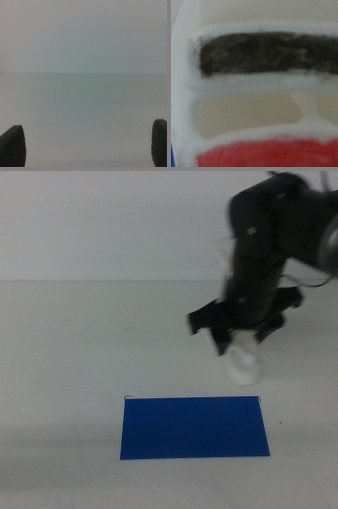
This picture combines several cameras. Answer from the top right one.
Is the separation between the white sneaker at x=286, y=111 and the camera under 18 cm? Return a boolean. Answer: True
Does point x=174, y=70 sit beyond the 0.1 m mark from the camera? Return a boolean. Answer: True
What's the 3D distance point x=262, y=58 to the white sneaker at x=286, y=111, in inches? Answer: 0.4 in.
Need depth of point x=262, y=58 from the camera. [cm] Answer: 9.6 cm.
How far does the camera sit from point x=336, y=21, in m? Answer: 0.102 m.
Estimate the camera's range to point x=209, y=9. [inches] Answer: 4.2 in.
